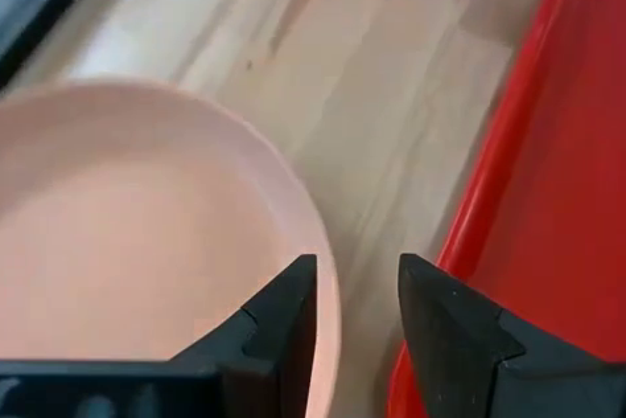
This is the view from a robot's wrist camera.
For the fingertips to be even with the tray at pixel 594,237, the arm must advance 0.116 m.
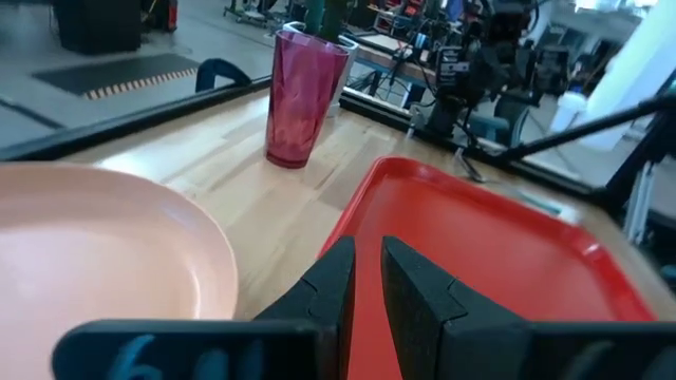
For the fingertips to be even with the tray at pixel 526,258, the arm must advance 0.289 m.
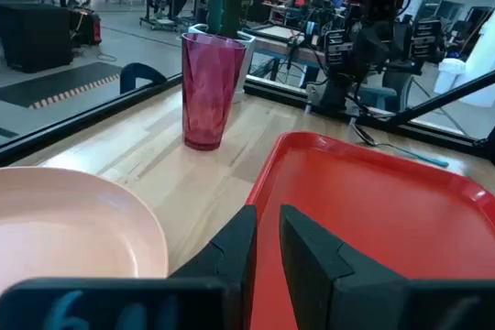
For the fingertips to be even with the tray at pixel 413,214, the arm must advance 0.271 m.
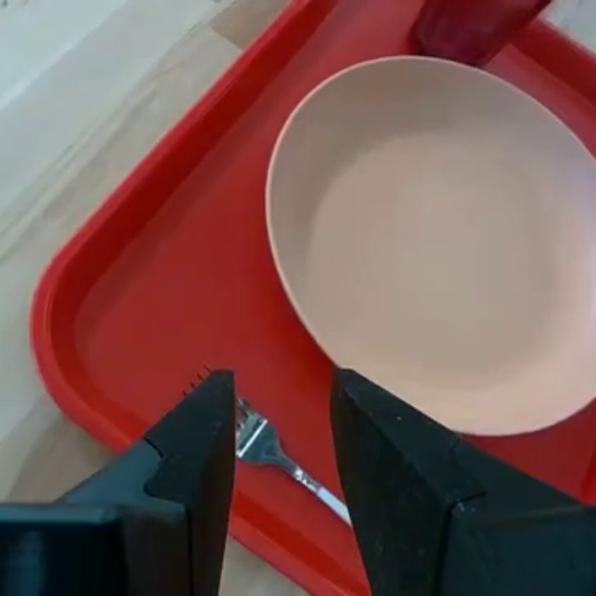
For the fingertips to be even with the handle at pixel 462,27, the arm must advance 0.322 m.
